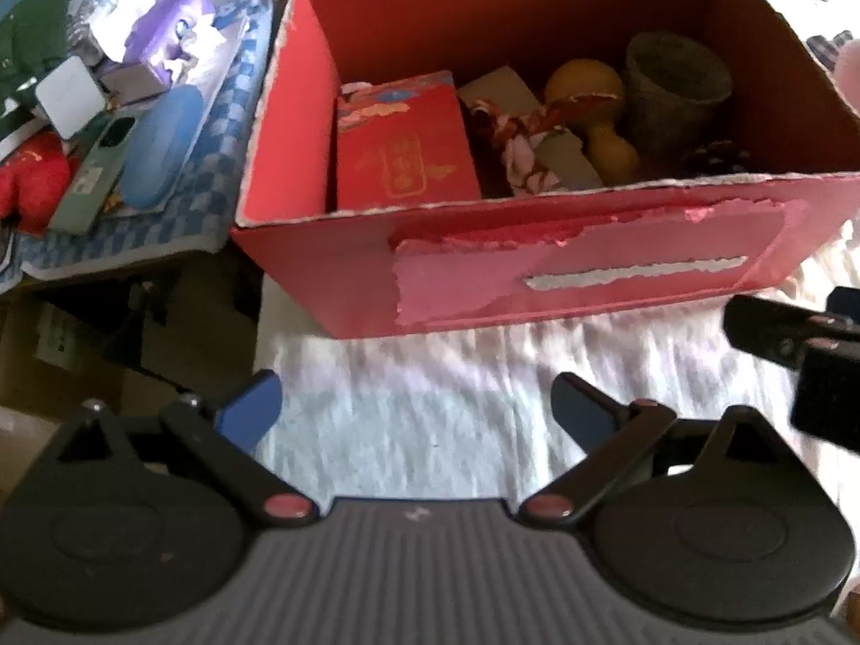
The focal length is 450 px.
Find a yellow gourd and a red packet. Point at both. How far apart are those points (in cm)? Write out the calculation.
Yellow gourd: pixel (584, 80), depth ≈ 25.6 cm
Red packet: pixel (407, 145), depth ≈ 26.1 cm
Offset in the image plane ≈ 12.3 cm
Depth offset = 26.1 - 25.6 = 0.5 cm
Total distance = sqrt(offset in the image plane^2 + depth offset^2) = sqrt(12.3^2 + 0.5^2) = 12.3 cm
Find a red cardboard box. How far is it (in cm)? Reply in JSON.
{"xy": [587, 271], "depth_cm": 18.6}
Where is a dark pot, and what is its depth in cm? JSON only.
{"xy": [677, 85], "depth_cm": 28.8}
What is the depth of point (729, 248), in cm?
17.3
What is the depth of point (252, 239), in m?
0.153
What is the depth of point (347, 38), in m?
0.276
